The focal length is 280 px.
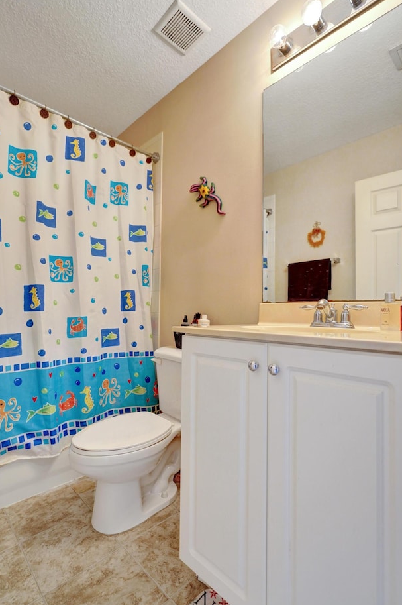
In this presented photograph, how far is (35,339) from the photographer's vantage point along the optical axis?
4.70ft

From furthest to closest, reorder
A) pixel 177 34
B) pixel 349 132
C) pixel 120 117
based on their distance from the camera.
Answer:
pixel 120 117 > pixel 177 34 > pixel 349 132

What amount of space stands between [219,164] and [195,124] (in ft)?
1.21

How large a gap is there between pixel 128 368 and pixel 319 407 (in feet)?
4.49

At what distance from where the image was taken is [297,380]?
662 millimetres

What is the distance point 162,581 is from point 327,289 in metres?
1.23

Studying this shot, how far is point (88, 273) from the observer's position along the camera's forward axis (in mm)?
1612

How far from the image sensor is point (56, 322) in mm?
1501

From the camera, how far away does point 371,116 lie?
1067mm

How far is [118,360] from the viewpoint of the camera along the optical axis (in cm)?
173

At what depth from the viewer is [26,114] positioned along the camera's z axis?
4.76 feet

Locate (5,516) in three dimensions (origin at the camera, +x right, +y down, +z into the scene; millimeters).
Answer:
(-914, 1001, 1302)

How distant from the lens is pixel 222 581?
80 centimetres

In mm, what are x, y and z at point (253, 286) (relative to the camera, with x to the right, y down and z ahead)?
(257, -77, 1402)

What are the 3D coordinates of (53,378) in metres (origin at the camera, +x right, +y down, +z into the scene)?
(-0.77, 0.40, 1.46)

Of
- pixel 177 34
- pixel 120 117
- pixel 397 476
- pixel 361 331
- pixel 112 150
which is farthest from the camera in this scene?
pixel 120 117

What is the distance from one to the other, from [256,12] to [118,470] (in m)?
2.15

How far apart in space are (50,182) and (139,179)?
585 mm

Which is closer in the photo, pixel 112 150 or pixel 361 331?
pixel 361 331

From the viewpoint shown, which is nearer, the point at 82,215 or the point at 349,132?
the point at 349,132

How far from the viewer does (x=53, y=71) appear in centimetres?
170

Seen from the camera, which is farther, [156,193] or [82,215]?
[156,193]

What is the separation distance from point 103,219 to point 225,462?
58.5 inches
